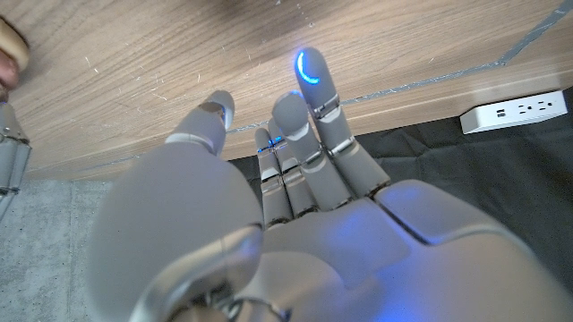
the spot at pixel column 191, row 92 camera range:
260 mm
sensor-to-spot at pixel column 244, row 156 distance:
685 mm
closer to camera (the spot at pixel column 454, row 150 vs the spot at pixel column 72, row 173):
the spot at pixel column 454, row 150
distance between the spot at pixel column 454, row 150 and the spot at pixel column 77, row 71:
697 mm
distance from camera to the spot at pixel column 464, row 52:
239 mm
